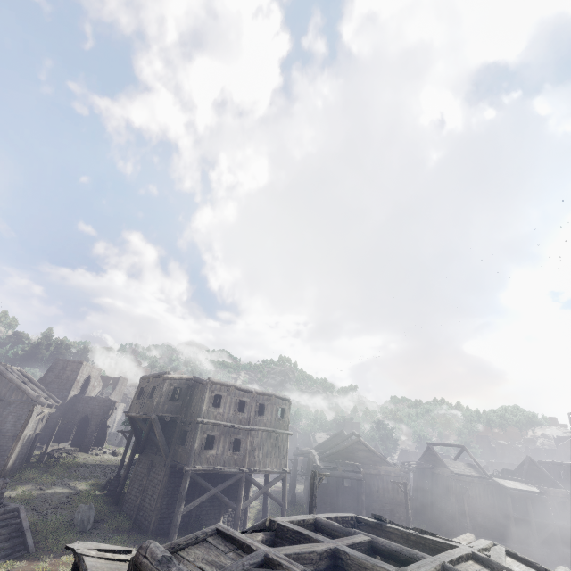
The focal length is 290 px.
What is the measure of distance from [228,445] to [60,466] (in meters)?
23.2

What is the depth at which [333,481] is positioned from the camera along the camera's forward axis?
99.1 ft

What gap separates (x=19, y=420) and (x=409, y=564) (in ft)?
115

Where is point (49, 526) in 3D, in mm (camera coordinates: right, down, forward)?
(-13690, 14000, 16562)

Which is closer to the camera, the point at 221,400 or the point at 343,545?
the point at 343,545

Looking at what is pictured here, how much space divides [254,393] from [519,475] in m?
41.5

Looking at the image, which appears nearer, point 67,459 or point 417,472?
point 67,459

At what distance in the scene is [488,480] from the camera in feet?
115

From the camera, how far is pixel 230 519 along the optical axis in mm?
21766

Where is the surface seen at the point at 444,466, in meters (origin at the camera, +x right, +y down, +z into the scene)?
(20.55, 23.32, 36.84)

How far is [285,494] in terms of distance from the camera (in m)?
23.3

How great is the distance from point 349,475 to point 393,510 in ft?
19.5

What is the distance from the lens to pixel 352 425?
78500 mm

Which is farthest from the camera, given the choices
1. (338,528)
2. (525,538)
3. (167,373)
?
(525,538)

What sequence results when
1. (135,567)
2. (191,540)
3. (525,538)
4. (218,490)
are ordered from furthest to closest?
(525,538)
(218,490)
(191,540)
(135,567)

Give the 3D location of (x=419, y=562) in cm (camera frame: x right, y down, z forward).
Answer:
(365, 753, 776)

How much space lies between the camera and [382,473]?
30.4 m

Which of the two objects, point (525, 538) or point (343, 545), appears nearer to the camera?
point (343, 545)

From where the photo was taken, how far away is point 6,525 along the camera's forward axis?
13812 millimetres

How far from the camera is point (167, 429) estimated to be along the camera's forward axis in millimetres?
21953

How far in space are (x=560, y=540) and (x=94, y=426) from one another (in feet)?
189

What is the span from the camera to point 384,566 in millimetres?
7285

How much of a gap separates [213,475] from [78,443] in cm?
3239
